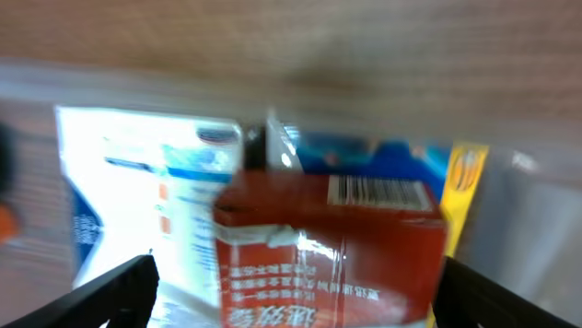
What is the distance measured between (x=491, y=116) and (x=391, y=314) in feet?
0.354

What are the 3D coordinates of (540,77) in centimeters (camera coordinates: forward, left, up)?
(13.5, -11.3, 3.9)

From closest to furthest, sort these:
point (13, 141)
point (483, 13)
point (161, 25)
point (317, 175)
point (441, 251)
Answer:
point (441, 251) → point (317, 175) → point (483, 13) → point (161, 25) → point (13, 141)

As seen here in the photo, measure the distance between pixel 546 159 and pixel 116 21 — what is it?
0.229 m

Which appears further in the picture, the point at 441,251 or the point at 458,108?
the point at 458,108

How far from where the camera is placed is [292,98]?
0.503 ft

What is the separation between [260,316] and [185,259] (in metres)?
0.048

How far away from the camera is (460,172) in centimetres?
11.4

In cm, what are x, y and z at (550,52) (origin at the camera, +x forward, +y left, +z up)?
(13.3, -11.5, 5.0)

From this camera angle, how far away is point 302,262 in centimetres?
8.9

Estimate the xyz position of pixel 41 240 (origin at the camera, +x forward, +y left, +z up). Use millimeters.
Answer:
(198, 168, -52)

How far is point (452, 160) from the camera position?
0.112 metres

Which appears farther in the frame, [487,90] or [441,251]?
[487,90]

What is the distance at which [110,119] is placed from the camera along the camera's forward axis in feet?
0.400

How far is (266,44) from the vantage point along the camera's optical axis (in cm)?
14.9

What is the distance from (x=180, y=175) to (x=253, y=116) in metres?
0.054

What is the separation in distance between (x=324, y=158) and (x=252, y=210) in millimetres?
37

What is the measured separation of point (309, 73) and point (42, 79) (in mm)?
155

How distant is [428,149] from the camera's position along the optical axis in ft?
0.366

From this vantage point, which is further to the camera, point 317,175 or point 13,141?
point 13,141

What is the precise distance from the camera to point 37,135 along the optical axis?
0.180 metres

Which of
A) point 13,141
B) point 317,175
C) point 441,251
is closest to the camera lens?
point 441,251

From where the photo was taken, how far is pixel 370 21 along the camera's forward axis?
14.0 centimetres
